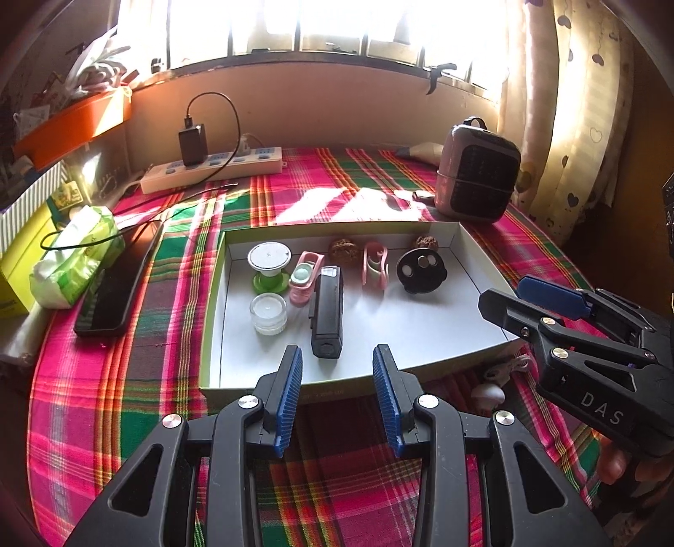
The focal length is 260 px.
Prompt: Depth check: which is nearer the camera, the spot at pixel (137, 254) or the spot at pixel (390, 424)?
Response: The spot at pixel (390, 424)

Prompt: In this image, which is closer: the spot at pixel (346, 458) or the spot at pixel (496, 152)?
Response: The spot at pixel (346, 458)

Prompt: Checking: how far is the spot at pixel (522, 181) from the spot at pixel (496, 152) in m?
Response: Approximately 0.235 metres

